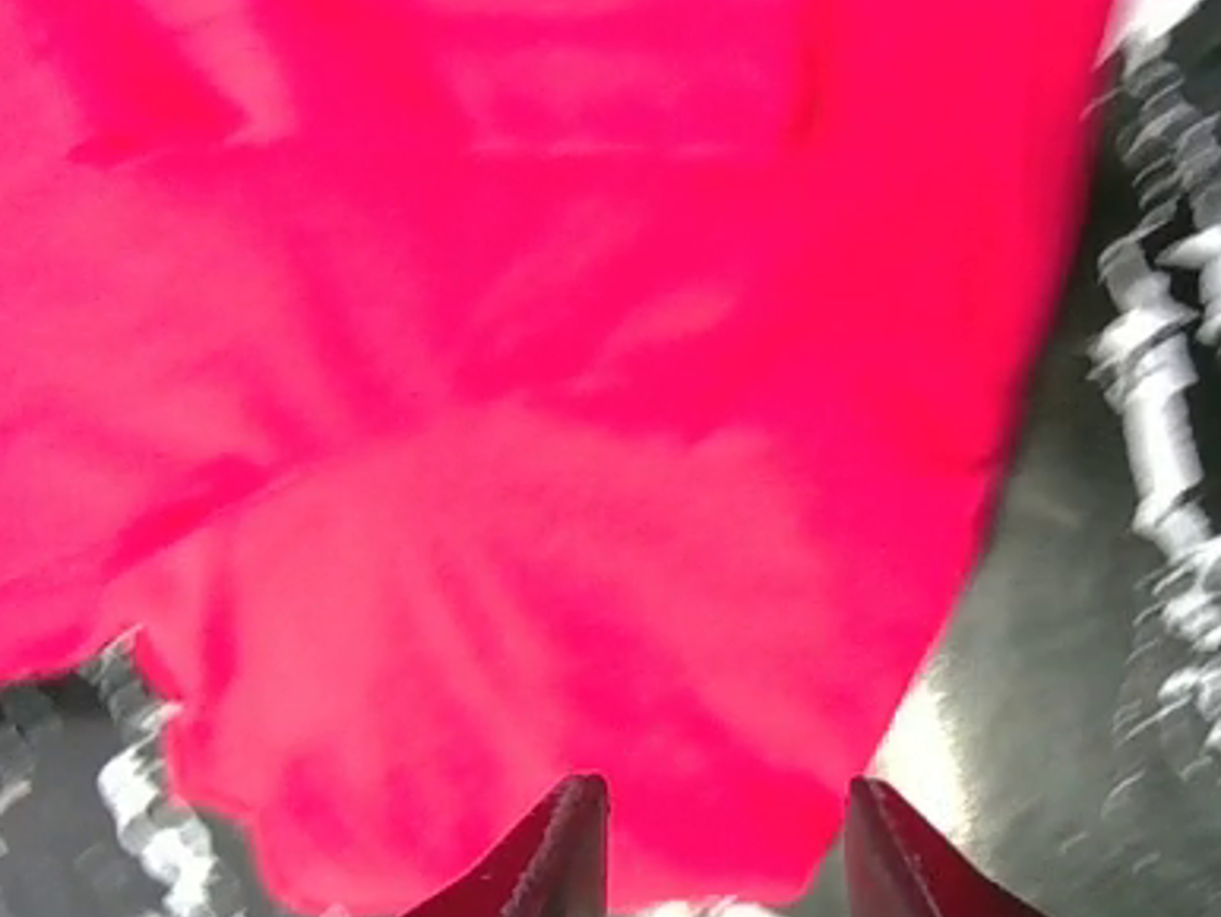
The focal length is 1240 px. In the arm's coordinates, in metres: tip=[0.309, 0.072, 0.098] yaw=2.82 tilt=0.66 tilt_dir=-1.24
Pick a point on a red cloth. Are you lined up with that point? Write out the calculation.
Red cloth: pixel (466, 298)
Spot straight below the gripper: (928, 597)
Offset right in the image: about -0.090 m
Offset up in the image: about 0.050 m
Image right, in the arm's axes = (cos(yaw), sin(yaw)) = (cos(2.82), sin(2.82)) = (-0.949, 0.316)
Image up, in the arm's axes = (-sin(yaw), cos(yaw)) = (-0.316, -0.949)
Move = offset right * image right + offset up * image up = -0.090 * (-0.949, 0.316) + 0.050 * (-0.316, -0.949) = (0.070, -0.076) m
Target = tip + move = (0.309, 0.072) + (0.070, -0.076) = (0.379, -0.004) m
Distance to move = sqrt(0.070^2 + (-0.076)^2) = 0.103 m
Lined up (within 0.02 m)? 0.103 >= 0.02, so no
